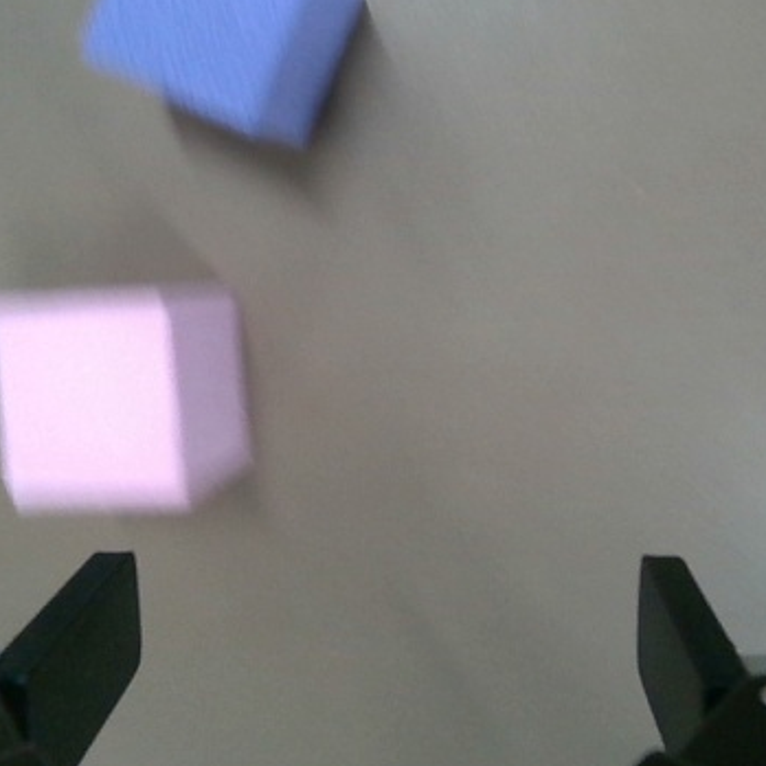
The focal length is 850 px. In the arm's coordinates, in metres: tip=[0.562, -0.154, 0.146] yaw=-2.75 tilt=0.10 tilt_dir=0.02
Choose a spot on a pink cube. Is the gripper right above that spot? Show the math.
Pink cube: at (117, 398)
Spot straight below the gripper: (453, 428)
Offset right in the image ~ -0.100 m
Offset up in the image ~ 0.023 m
Image right, in the arm's axes = (cos(yaw), sin(yaw)) = (cos(-2.75), sin(-2.75)) = (-0.924, -0.382)
Image up, in the arm's axes = (-sin(yaw), cos(yaw)) = (0.382, -0.924)
Move = offset right * image right + offset up * image up = -0.100 * (-0.924, -0.382) + 0.023 * (0.382, -0.924) = (0.101, 0.017) m
Goal = tip + move = (0.562, -0.154) + (0.101, 0.017) = (0.663, -0.137) m
Distance to move = sqrt(0.101**2 + 0.017**2) = 0.102 m
Lined up (within 0.02 m)? 0.102 >= 0.02, so no
